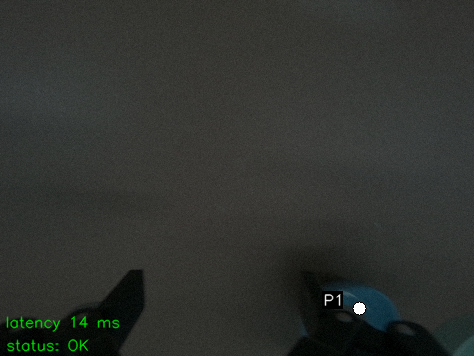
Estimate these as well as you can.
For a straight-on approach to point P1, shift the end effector 18.0 centimeters to the right and 13.8 centimeters down.
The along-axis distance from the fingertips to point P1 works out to 22.8 centimeters.
